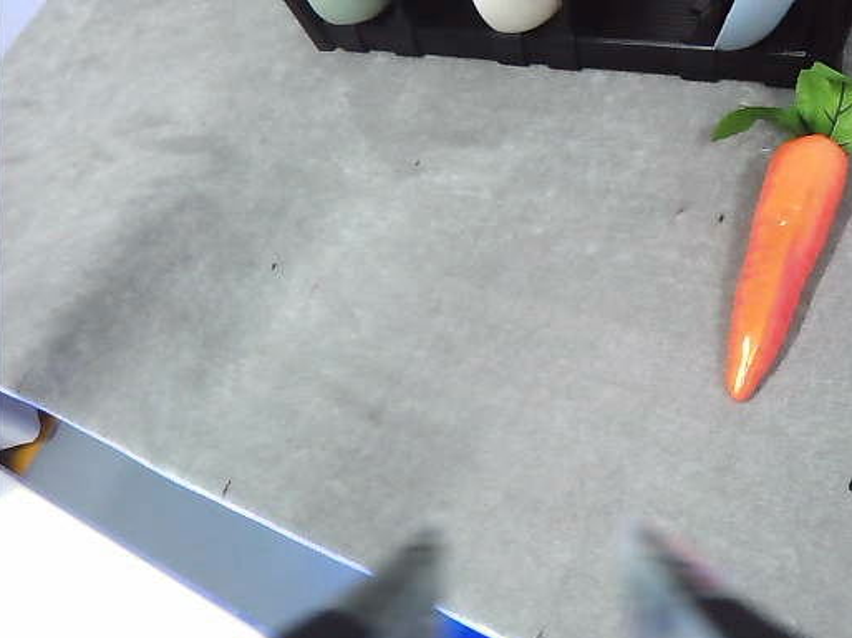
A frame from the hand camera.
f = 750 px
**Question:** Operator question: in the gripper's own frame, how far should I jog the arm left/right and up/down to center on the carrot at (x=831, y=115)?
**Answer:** right 15.4 cm, up 6.7 cm

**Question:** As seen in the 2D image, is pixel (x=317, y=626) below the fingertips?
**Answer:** yes

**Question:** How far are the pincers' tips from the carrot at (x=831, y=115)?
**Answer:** 34.4 cm

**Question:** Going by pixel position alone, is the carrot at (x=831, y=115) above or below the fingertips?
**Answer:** above

